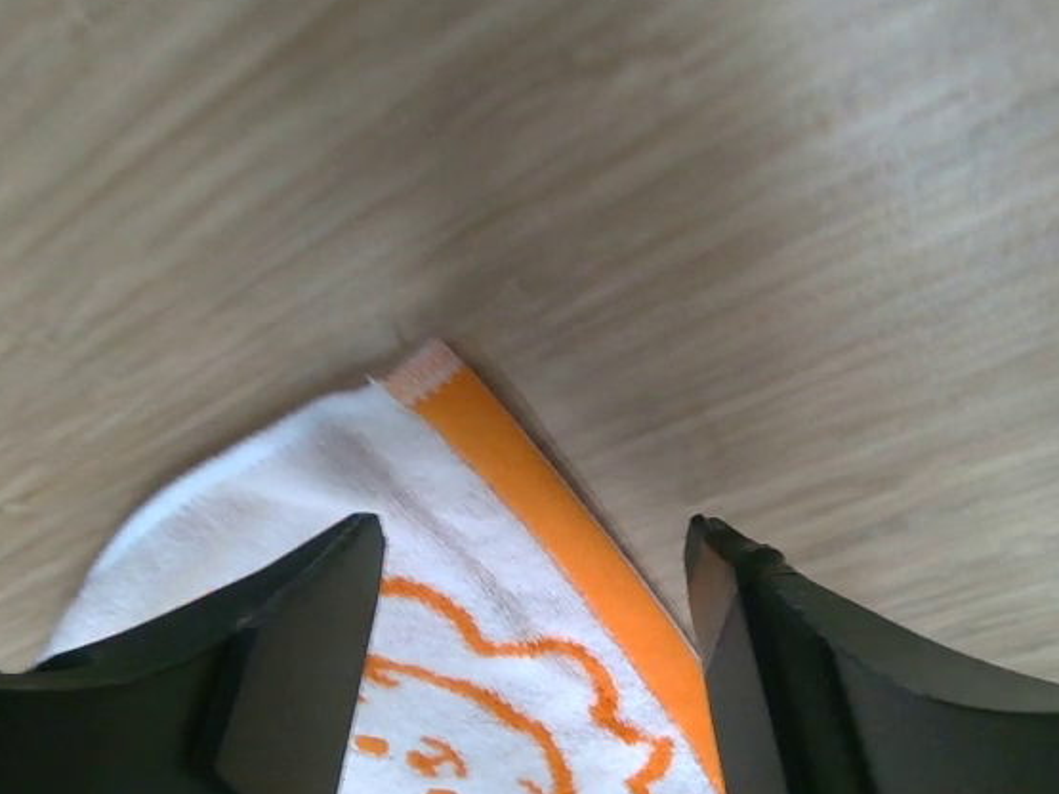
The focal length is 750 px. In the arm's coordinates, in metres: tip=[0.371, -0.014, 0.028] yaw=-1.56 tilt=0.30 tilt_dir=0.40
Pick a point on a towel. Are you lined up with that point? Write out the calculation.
Towel: at (531, 751)
Going straight down, the gripper lands at: (539, 492)
Error right in the image ≈ -0.003 m
Error up in the image ≈ -0.102 m
Image right, in the arm's axes = (cos(yaw), sin(yaw)) = (cos(-1.56), sin(-1.56)) = (0.011, -1.000)
Image up, in the arm's axes = (-sin(yaw), cos(yaw)) = (1.000, 0.011)
Move = error right * image right + error up * image up = -0.003 * (0.011, -1.000) + (-0.102) * (1.000, 0.011) = (-0.102, 0.002) m
Target = tip + move = (0.371, -0.014) + (-0.102, 0.002) = (0.269, -0.012) m
Length of the move = sqrt((-0.102)^2 + 0.002^2) = 0.102 m
Lined up (within 0.02 m)? 0.102 >= 0.02, so no
